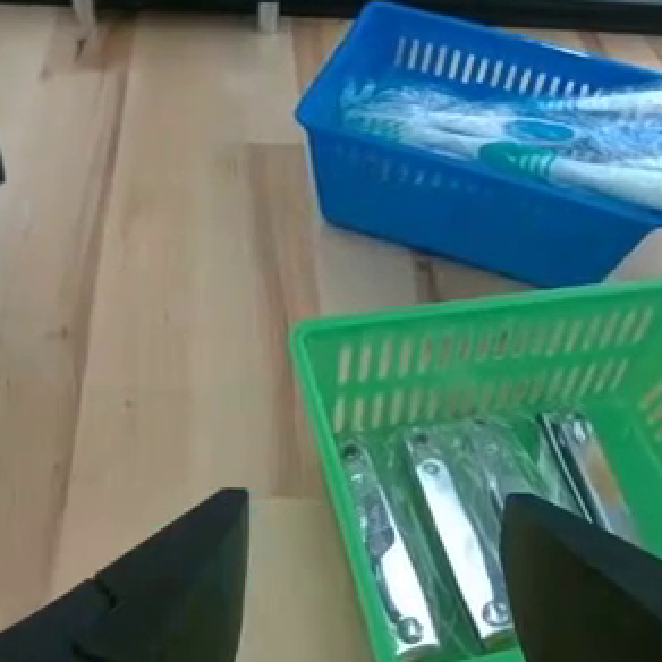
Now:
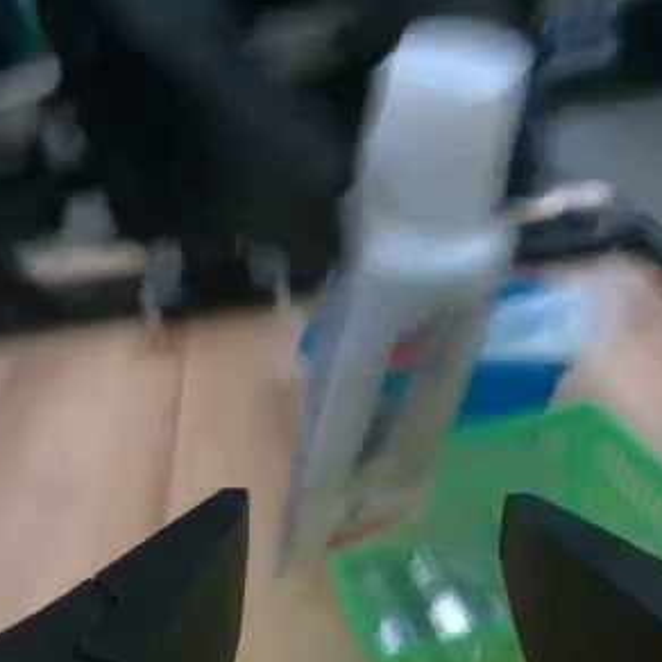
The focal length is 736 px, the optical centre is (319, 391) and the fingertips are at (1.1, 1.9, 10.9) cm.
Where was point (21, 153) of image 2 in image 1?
out of view
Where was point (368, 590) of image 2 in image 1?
[357, 488]
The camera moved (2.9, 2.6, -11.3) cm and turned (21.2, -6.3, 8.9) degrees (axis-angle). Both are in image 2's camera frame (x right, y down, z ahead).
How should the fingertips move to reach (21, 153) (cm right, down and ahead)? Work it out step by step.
Match in image 1: out of view, so can't triangulate
Depth by eye ≈ 15.8 cm
Right of the camera = (x − centre x) × depth / focal length = (21 − 319) × 15.8 / 736 = -6.4 cm
Down from the camera = (y − centre y) × depth / focal length = (153 − 391) × 15.8 / 736 = -5.1 cm
Offset = (right, down, depth) − fingertips = (-6.4, -5.1, 15.8) − (1.1, 1.9, 10.9) = (-7.5, -7.0, 4.9) cm
Between the fingers? no
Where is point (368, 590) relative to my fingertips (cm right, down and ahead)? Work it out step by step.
Match in image 1: (357, 488)
Lens distortion: small
With the camera's turn undone = (357, 488) rotated by (-21.2, 6.3, -8.9) degrees = (490, 781)
Shift in y = 781 − 590 = 191 px
Pixels from centre = 781 − 391 = 390 px
Depth = (focal length × move down − pixels from centre × move ahead) / shift = (736 × 2.6 − 390 × (-11.3)) / 191 = (1913.6 − (-4407)) / 191 = 6320.6 / 191 = 33.1 cm
Right of the camera = (x − centre x) × depth / focal length = (368 − 319) × 33.1 / 736 = 2.2 cm
Down from the camera = (y − centre y) × depth / focal length = (590 − 391) × 33.1 / 736 = 8.9 cm
Offset = (right, down, depth) − fingertips = (2.2, 8.9, 33.1) − (1.1, 1.9, 10.9) = (1.1, 7.0, 22.2) cm
Between the fingers? no
